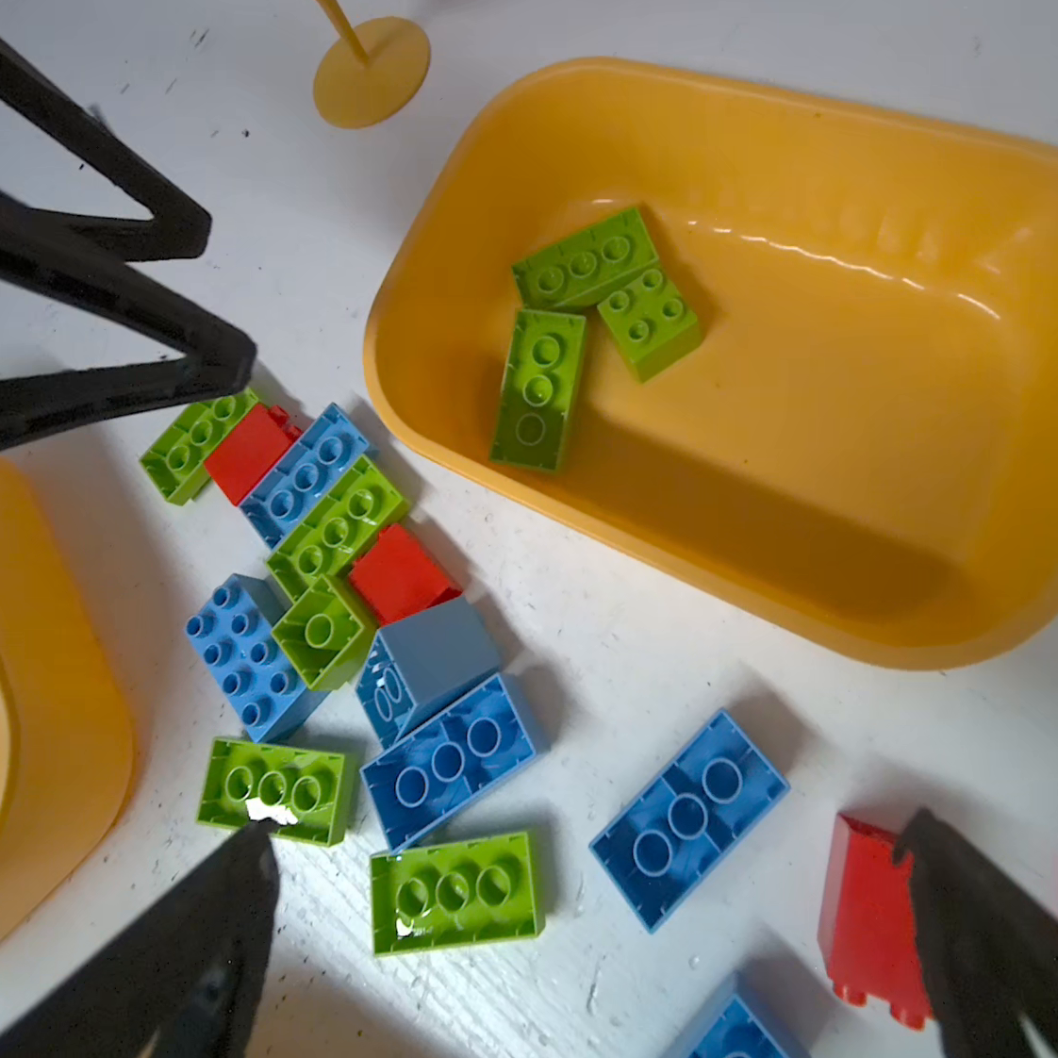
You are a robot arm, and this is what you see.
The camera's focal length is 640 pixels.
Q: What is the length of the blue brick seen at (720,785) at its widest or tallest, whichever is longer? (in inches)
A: roughly 2.5 in
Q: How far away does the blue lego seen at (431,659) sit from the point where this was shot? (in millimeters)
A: roughly 239 mm
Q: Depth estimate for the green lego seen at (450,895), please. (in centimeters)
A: roughly 23.5 cm
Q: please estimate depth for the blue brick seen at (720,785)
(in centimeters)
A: roughly 21.7 cm
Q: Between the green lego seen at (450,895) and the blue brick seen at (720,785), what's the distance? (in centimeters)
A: roughly 10.8 cm
